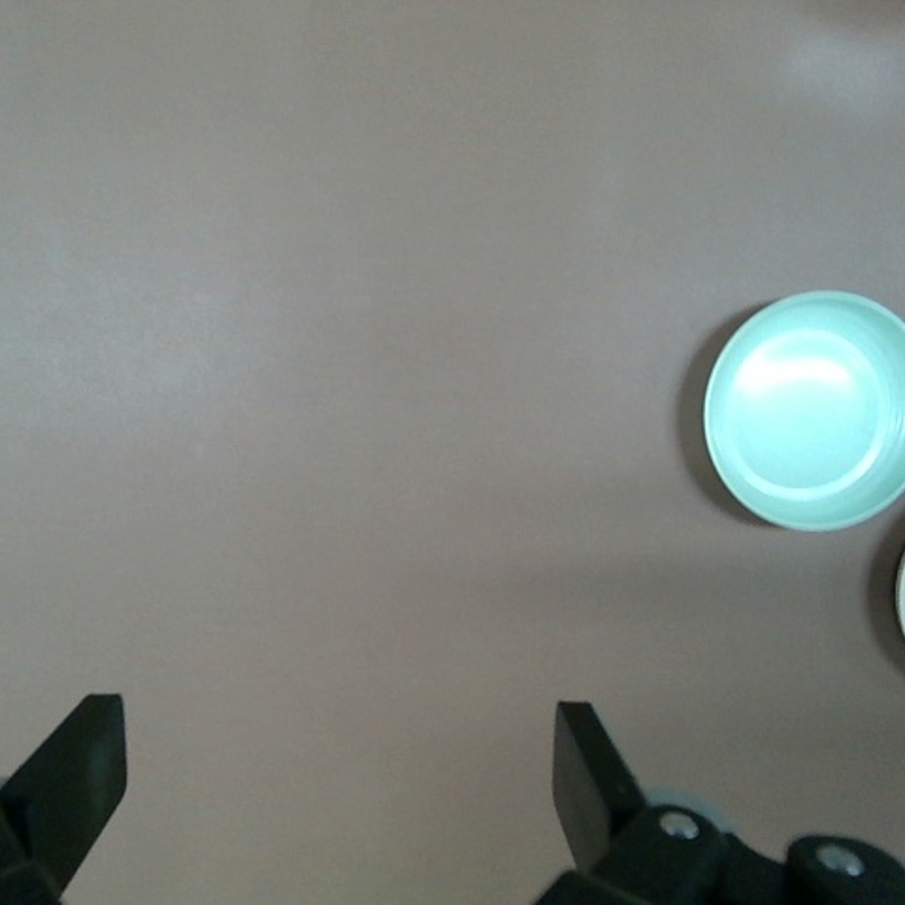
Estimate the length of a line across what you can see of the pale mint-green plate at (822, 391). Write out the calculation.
Physical size ~ 20.0 cm
Edges: (821, 291), (821, 528)
Apparent size = 528 - 291 = 237 px
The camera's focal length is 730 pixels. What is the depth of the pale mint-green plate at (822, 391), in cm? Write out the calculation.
Distance = focal length * physical size / apparent size = 730 * 20.0 / 237 = 61.6 cm
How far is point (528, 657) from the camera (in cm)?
64.7
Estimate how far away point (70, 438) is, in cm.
62.6
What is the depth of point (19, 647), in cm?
64.0
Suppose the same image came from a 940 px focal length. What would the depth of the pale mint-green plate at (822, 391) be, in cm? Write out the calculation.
Distance = focal length * physical size / apparent size = 940 * 20.0 / 237 = 79.3 cm
